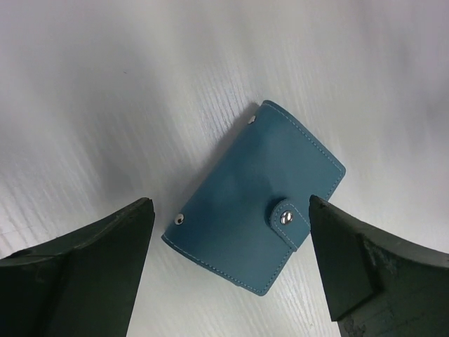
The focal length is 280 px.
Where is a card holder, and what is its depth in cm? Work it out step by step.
Location: (240, 226)
Edges: (210, 270), (309, 132)
Size in the image = √((309 − 210)² + (270 − 132)²) = 170 px
Actual size ≈ 10.4 cm
Depth = focal length × actual size / size in the image = 280 × 10.4 / 170 = 17.1 cm
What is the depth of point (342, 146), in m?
0.21
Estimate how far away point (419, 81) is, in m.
0.23
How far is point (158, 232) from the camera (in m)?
0.17
